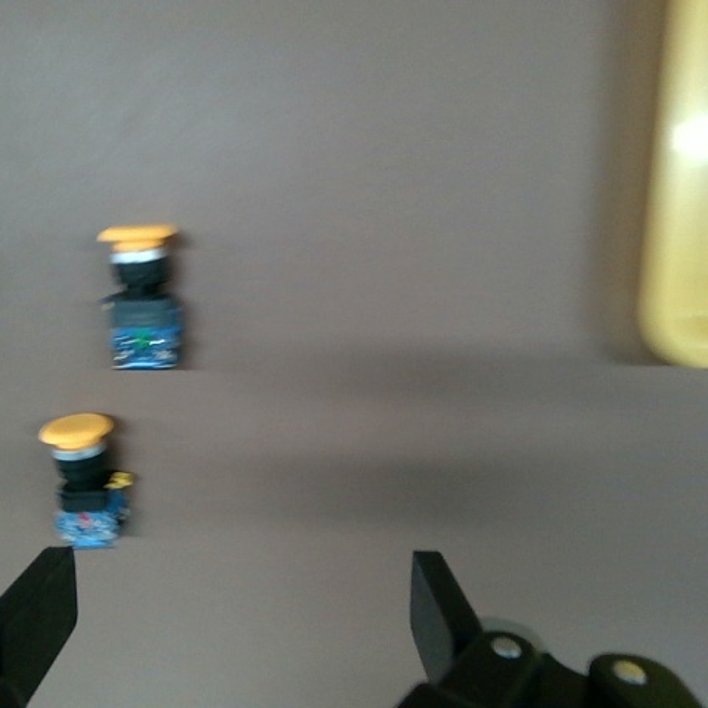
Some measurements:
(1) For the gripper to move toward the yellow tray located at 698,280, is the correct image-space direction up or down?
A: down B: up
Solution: B
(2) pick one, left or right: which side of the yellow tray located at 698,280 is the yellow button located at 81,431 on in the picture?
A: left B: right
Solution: A
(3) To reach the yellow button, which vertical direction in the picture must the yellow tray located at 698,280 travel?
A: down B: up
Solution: A
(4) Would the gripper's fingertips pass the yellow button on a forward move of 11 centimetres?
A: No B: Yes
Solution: A
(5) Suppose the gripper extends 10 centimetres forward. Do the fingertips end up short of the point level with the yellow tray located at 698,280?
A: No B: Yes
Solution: B
